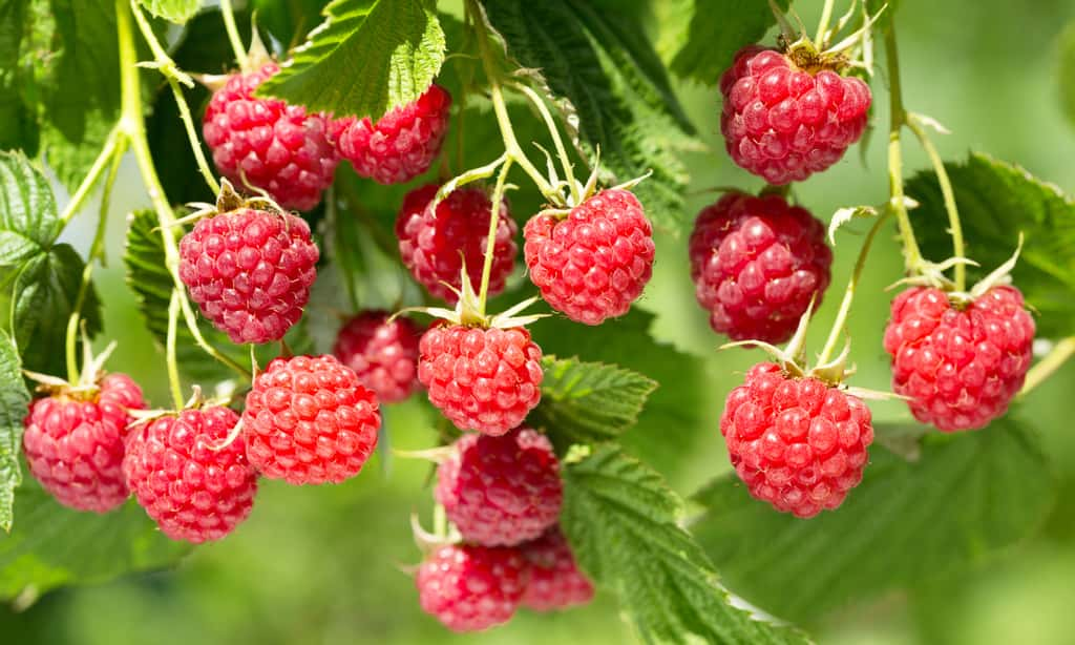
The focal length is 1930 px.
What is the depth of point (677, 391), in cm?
32.7
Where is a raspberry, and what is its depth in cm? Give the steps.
Location: (796, 440)
Edges: (732, 390), (855, 486)
Apparent span = √((855 − 732)² + (486 − 390)²) = 156 px
Actual span ≈ 2.0 cm
Distance = focal length × actual span / apparent span = 1930 × 2.0 / 156 = 24.7 cm
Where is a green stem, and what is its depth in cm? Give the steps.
Location: (898, 154)
Edges: (889, 21), (910, 273)
Apparent span = √((910 − 889)² + (273 − 21)²) = 253 px
Actual span ≈ 3.5 cm
Distance = focal length × actual span / apparent span = 1930 × 3.5 / 253 = 26.7 cm
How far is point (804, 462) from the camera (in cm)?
25.2
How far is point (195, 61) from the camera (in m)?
0.300
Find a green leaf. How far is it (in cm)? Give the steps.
Location: (882, 522)
Edges: (720, 567), (1049, 477)
Apparent span = √((1049 − 720)² + (567 − 477)²) = 341 px
Actual span ≈ 6.3 cm
Distance = focal length × actual span / apparent span = 1930 × 6.3 / 341 = 35.7 cm
